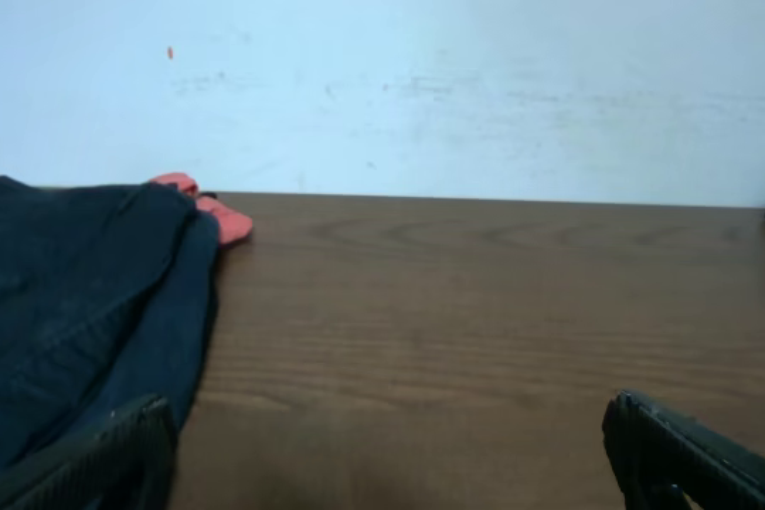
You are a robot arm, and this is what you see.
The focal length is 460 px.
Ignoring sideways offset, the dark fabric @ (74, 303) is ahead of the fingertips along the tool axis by 20.0 centimeters.
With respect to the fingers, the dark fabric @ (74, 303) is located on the left.
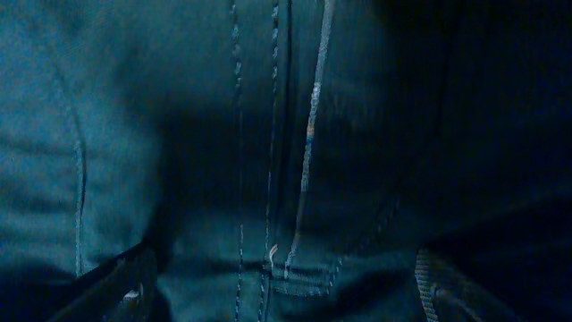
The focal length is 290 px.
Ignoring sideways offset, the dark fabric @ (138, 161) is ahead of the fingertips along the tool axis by 1.1 centimeters.
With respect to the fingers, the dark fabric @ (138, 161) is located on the left.
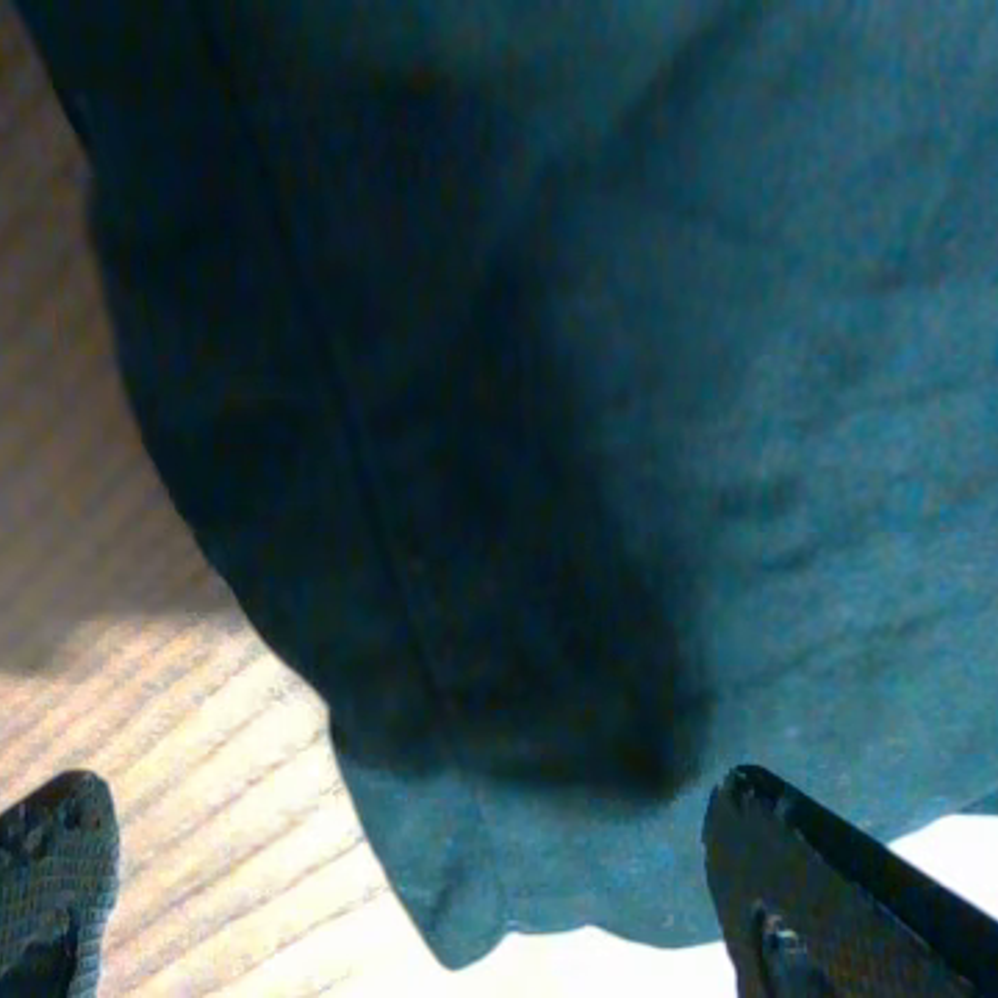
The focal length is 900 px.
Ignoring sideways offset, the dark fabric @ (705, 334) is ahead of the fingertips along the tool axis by 1.9 centimeters.
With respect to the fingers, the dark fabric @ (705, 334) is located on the right.
